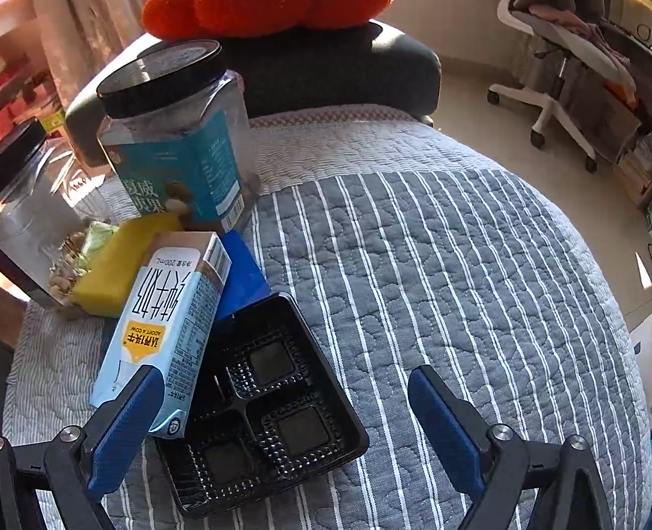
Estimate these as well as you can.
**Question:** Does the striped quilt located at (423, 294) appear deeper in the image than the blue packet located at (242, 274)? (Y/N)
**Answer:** Y

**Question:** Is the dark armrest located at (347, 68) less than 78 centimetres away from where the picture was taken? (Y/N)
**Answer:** Y

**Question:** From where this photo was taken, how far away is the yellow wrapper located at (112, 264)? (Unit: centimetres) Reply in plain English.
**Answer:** From where the picture was taken, the yellow wrapper located at (112, 264) is about 16.0 centimetres away.

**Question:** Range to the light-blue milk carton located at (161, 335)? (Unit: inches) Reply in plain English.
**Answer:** Looking through the camera, the light-blue milk carton located at (161, 335) is about 5.1 inches away.

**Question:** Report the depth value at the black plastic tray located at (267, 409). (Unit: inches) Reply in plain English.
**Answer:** The depth of the black plastic tray located at (267, 409) is 6.2 inches.

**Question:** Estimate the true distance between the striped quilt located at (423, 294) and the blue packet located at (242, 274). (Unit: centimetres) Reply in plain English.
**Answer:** The distance separating the striped quilt located at (423, 294) and the blue packet located at (242, 274) is roughly 13.3 centimetres.

